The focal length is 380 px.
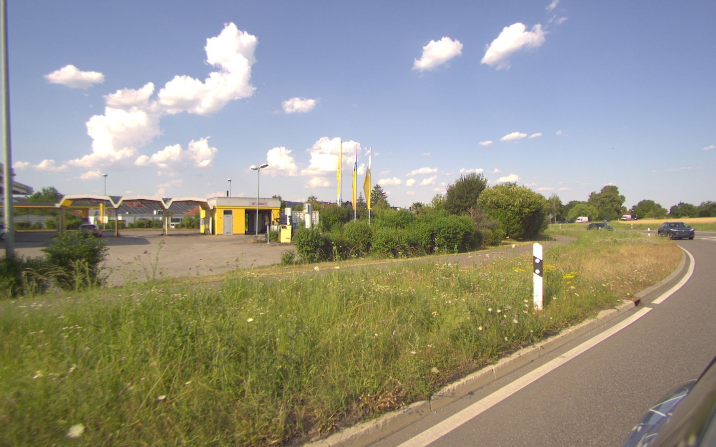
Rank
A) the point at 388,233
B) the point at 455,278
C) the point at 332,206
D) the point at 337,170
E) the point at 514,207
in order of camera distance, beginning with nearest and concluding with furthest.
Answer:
the point at 455,278, the point at 388,233, the point at 514,207, the point at 332,206, the point at 337,170

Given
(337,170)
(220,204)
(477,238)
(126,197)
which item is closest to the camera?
(477,238)

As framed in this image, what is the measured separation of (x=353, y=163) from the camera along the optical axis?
3838cm

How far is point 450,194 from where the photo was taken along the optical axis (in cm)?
6824

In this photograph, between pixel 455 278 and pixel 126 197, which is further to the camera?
pixel 126 197

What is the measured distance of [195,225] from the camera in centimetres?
6349

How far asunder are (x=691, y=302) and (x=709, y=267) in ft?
25.6

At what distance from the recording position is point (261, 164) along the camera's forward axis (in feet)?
98.5

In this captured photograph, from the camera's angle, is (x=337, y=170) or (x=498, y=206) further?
(x=337, y=170)

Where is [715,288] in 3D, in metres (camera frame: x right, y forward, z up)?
(7.93, 8.56, -1.40)

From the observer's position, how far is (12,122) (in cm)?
815

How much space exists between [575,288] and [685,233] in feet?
126

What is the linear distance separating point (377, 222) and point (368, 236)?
171 cm

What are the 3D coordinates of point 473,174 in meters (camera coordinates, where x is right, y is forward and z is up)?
(18.28, 60.64, 7.46)

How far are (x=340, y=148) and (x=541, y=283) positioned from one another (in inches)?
1246

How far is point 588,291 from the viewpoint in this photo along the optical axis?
271 inches

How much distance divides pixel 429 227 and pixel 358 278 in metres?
10.6

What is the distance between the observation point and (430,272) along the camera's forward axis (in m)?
7.45

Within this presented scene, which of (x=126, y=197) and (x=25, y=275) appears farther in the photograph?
(x=126, y=197)

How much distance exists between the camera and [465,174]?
202ft

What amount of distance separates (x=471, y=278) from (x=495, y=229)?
18.2 metres

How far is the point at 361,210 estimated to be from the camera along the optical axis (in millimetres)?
79380

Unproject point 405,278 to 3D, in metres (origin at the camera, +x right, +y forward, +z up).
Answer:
(0.91, 7.38, -1.02)
